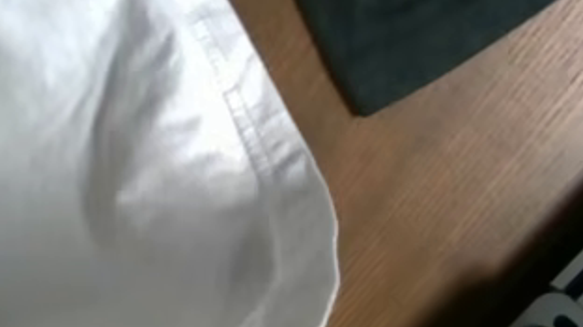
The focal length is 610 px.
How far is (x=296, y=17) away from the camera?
25.9cm

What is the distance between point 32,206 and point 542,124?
22.4 cm

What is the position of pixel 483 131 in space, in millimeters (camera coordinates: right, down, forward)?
(79, -12, 270)

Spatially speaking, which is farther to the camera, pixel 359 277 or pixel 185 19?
pixel 359 277

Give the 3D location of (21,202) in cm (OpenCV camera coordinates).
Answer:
(-12.4, 1.7, 26.4)

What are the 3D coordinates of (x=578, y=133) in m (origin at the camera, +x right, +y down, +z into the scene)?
(0.117, -0.011, 0.273)

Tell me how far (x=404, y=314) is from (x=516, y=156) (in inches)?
3.28

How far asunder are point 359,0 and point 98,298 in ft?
0.565

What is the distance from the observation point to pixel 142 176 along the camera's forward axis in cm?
26.0

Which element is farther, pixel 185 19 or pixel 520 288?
pixel 520 288

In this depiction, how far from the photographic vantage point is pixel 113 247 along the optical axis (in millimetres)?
267

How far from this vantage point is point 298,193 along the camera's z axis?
0.263 meters

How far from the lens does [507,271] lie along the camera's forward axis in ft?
0.916

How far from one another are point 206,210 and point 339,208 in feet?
0.191

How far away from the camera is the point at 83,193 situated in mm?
263

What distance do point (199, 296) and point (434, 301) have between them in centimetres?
10.6

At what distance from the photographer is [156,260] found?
0.267 metres

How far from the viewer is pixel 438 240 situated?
0.904 feet

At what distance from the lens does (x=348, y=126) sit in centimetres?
26.6

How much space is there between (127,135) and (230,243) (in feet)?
0.214
